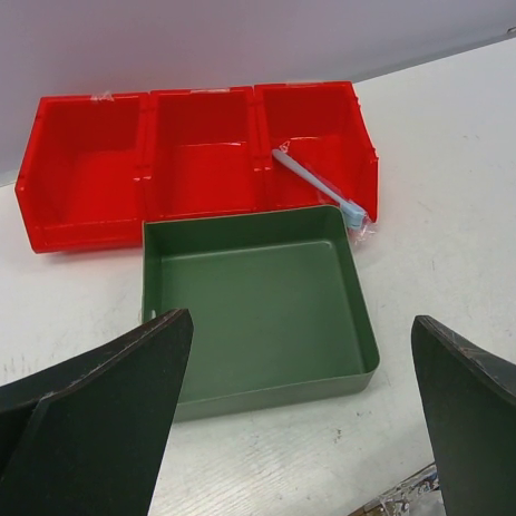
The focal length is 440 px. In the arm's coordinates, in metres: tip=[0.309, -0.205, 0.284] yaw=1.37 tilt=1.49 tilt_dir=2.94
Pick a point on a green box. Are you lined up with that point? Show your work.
Green box: at (268, 286)
Going straight down, the gripper lands at: (291, 471)
Offset right in the image ≈ -0.033 m
Offset up in the image ≈ 0.178 m
Image right, in the arm's axes = (cos(yaw), sin(yaw)) = (cos(1.37), sin(1.37)) = (0.199, 0.980)
Image up, in the arm's axes = (-sin(yaw), cos(yaw)) = (-0.980, 0.199)
Move = offset right · image right + offset up · image up = -0.033 · (0.199, 0.980) + 0.178 · (-0.980, 0.199) = (-0.181, 0.003) m
Target = tip + move = (0.309, -0.205) + (-0.181, 0.003) = (0.128, -0.202) m
Distance to move = √((-0.181)² + 0.003²) = 0.181 m
Lined up (within 0.02 m)? 0.181 ≥ 0.02, so no
